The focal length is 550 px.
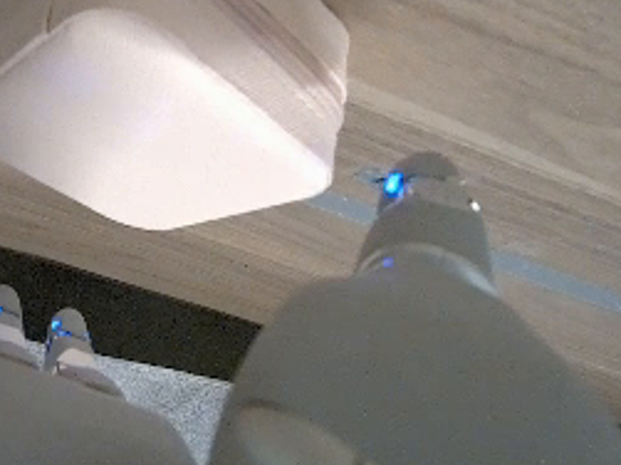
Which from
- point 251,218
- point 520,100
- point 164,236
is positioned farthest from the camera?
point 164,236

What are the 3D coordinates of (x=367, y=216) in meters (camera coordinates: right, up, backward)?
(0.025, 0.008, -0.312)

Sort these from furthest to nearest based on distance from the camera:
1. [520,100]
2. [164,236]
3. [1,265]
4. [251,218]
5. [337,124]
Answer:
[1,265], [164,236], [251,218], [520,100], [337,124]

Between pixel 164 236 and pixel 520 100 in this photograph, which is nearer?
pixel 520 100

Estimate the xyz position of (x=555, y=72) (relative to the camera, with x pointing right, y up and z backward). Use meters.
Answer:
(0.071, 0.046, -0.208)

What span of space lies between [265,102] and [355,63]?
0.065m

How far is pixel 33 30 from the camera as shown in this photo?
4.78 inches

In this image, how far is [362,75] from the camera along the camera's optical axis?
0.685 ft

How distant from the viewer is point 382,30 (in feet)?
0.618

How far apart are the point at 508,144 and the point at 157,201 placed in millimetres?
136

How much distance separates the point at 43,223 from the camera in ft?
1.188

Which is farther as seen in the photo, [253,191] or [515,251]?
[515,251]

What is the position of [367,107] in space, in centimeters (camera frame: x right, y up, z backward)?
(1.9, 4.4, -22.6)

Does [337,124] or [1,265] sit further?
[1,265]

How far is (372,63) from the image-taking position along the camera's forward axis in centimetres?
20.2

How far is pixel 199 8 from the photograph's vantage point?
12.8 centimetres

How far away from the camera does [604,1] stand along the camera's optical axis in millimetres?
180

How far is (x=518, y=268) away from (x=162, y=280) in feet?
0.811

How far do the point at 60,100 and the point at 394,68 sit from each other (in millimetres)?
116

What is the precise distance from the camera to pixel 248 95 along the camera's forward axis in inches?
5.57

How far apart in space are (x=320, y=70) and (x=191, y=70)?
48 mm

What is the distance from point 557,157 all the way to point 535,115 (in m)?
0.031

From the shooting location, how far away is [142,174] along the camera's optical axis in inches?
6.73
